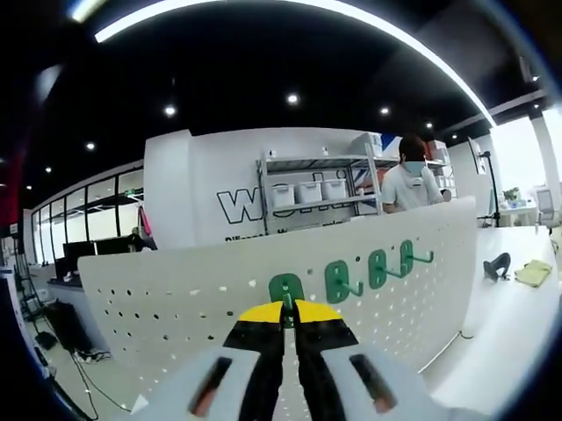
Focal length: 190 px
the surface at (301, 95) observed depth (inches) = 93.2
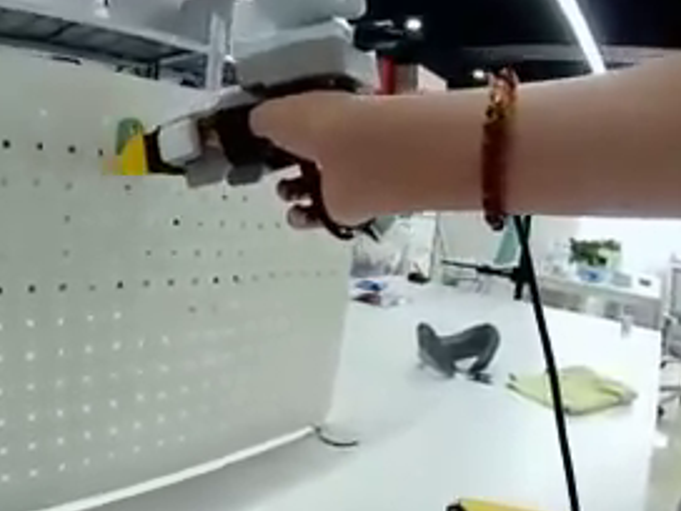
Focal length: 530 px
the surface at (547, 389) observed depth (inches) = 36.0
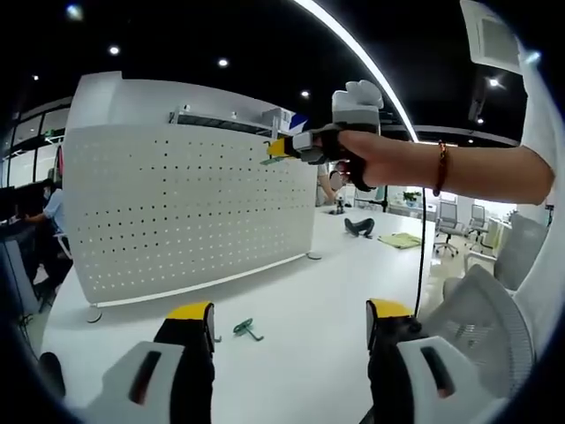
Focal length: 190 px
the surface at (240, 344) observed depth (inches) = 9.7
